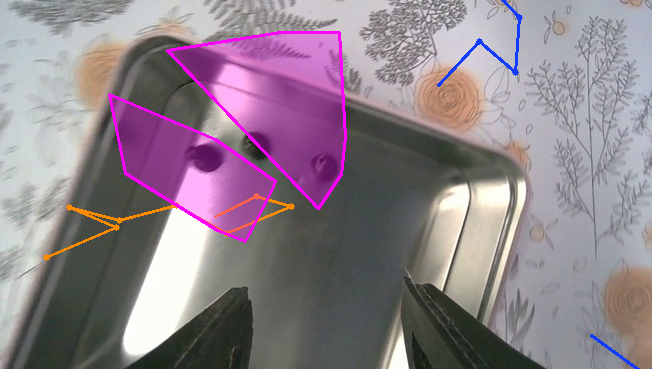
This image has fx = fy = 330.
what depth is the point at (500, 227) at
From the viewpoint of this photo, the point at (500, 227) is 16.6 cm away.
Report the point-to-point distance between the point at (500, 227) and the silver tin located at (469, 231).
Taking depth into account, the point at (500, 227) and the silver tin located at (469, 231) are 2.1 cm apart.
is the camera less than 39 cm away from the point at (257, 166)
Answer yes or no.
Yes
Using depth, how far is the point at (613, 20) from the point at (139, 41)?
The segment joining the point at (613, 20) and the point at (139, 41) has a length of 27.8 cm.
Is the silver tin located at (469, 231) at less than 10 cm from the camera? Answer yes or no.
No
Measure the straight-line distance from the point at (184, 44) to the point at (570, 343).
The straight-line distance between the point at (184, 44) and the point at (570, 343) is 26.6 cm.
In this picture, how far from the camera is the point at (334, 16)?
In camera coordinates, the point at (334, 16) has a depth of 19.7 cm.
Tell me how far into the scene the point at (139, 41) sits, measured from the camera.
Looking through the camera, the point at (139, 41) is about 13.2 cm away.
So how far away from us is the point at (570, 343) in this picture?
From the lens, the point at (570, 343) is about 19.9 cm away.
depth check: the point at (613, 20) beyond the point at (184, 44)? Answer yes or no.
Yes
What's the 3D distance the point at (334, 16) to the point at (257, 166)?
A straight line from the point at (334, 16) to the point at (257, 166) would be 10.1 cm long.
